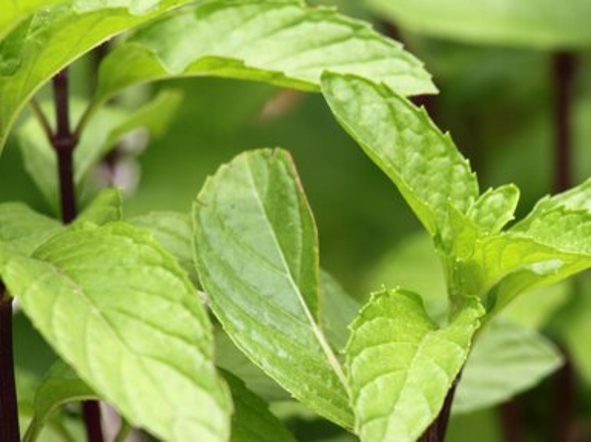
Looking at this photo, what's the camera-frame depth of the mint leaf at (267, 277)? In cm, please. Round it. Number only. 33
